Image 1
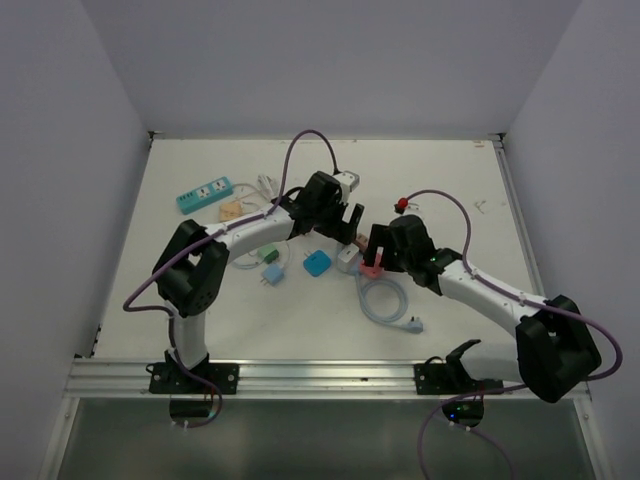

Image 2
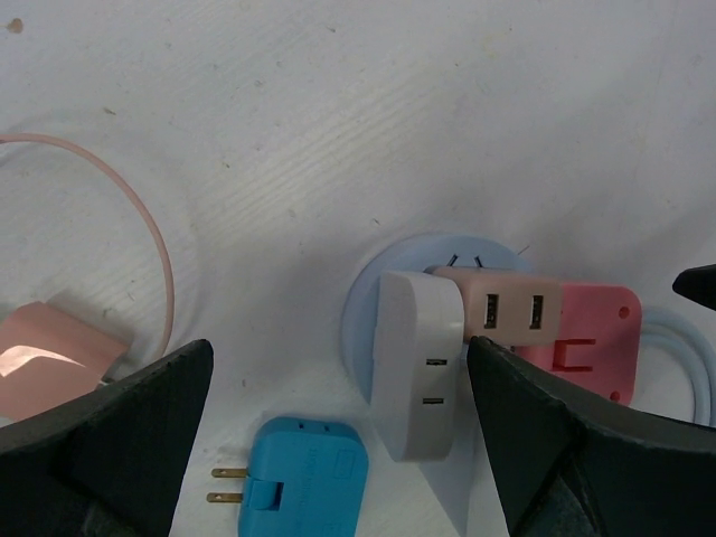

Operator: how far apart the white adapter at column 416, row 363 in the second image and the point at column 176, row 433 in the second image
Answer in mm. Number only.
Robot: 72
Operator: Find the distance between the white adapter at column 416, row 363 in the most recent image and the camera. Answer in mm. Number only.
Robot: 137
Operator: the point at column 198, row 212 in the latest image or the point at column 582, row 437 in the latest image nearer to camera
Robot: point at column 582, row 437 in the latest image
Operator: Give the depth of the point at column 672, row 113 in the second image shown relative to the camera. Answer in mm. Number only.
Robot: 247
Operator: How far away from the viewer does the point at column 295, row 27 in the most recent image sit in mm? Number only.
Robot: 202
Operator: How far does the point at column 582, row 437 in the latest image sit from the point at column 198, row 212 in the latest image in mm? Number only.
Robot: 180
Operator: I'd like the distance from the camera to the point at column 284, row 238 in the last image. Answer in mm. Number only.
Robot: 210
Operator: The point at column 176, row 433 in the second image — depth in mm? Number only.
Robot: 116
